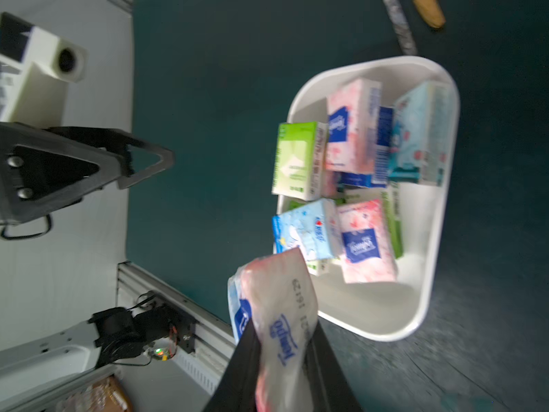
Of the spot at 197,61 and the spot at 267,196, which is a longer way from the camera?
The spot at 197,61.
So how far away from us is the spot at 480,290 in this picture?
22.5 cm.
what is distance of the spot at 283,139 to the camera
25.2 cm.
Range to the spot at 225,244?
43.8 cm.
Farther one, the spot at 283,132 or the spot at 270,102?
The spot at 270,102.
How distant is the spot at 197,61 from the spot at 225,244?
37.3 cm.
